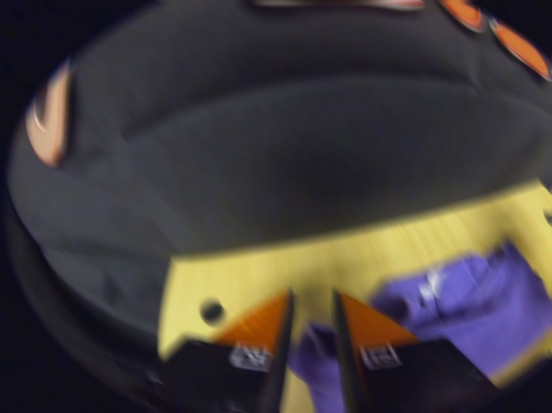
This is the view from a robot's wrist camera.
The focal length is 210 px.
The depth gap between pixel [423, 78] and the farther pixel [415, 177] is 12.0 centimeters.
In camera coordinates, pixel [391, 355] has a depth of 4.9 centimeters.
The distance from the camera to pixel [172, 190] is 22.8 centimeters.
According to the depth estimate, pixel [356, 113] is 15.4 centimeters from the camera.
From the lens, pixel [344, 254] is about 35.3 centimeters away.
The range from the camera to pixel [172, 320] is 33.9 centimeters.
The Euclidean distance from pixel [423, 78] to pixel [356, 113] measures 7.9 centimeters.
